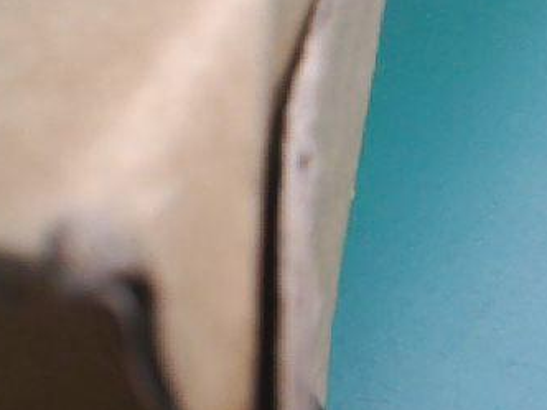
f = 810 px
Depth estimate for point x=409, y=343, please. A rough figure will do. 25cm or so.
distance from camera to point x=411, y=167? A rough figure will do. About 29cm.
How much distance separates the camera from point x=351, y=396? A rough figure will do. Point x=351, y=396 sits about 24cm away.
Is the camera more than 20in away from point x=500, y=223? No
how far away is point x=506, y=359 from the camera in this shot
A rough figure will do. It's 25cm away.
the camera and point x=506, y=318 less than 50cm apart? Yes
